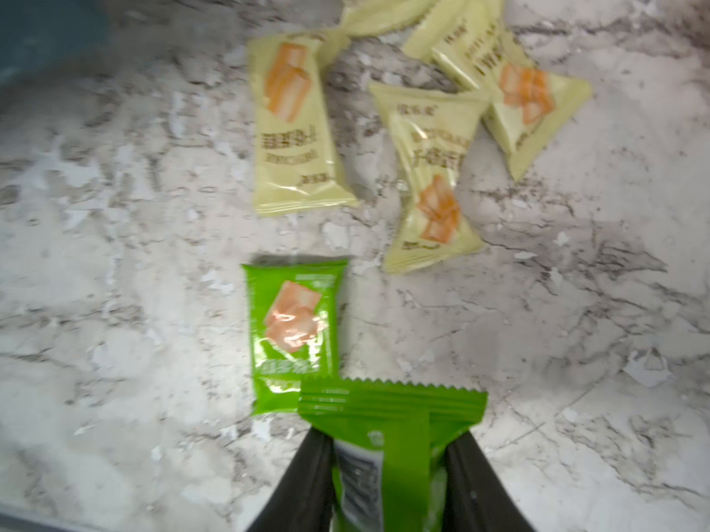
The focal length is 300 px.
**Question:** I'm wondering how far the spot at pixel (x=383, y=152) is from the marble-patterned bench at (x=91, y=275). [centimeters] Round it. Tell me briefly.
**Answer:** Estimated: 17 centimeters.

**Question:** How long would a straight line from the held green packet at (x=389, y=410) to the flat green packet at (x=296, y=331) be (centimeters)? Round it. Tell me briefly.
**Answer:** I get 9 centimeters.

**Question:** ok so the flat green packet at (x=296, y=331) and the held green packet at (x=389, y=410), which one is further away from the camera in this shot
Tell me briefly.
**Answer:** The flat green packet is further.

**Question:** Compare the depth of the marble-patterned bench at (x=91, y=275) and the spot at pixel (x=519, y=99). Which is farther? Tell me briefly.
**Answer:** The marble-patterned bench at (x=91, y=275) is further away.

**Question:** What distance separates the spot at pixel (x=359, y=88) from the spot at pixel (x=365, y=409) (centimeters)? Round it. Tell me briefly.
**Answer:** Estimated: 15 centimeters.

**Question:** Say how far the spot at pixel (x=306, y=405) is from the spot at pixel (x=579, y=418). [centimeters] Round it. Tell me briefly.
**Answer:** About 17 centimeters.

